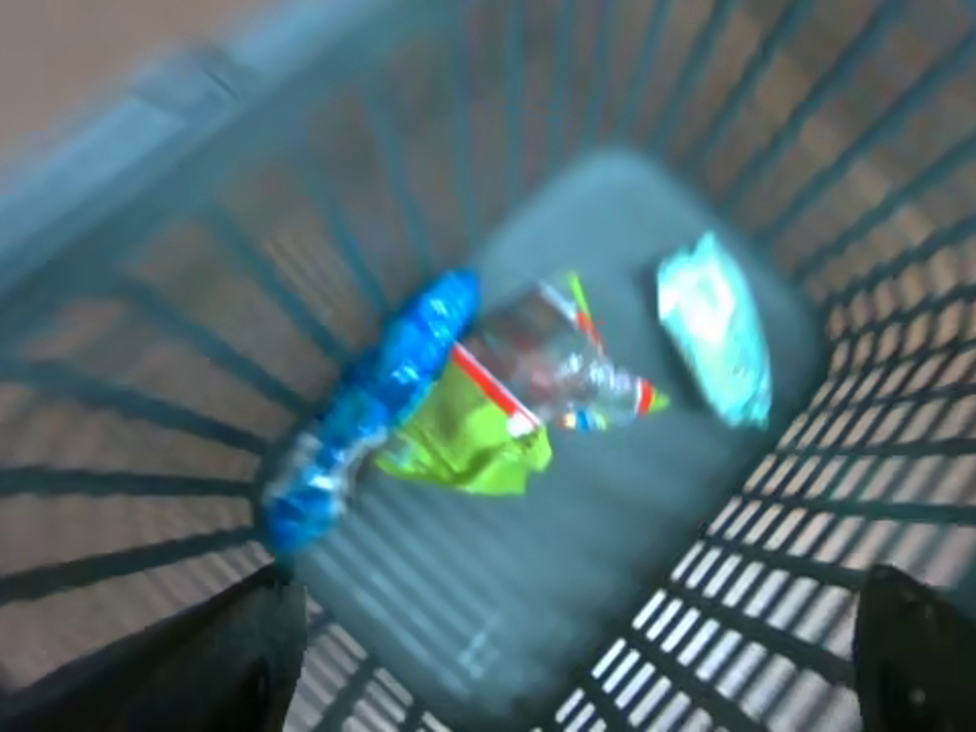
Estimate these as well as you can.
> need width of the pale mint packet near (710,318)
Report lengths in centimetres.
5.5 cm
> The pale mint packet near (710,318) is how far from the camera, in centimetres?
42.2 cm
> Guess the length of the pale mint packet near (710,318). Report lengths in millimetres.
118 mm
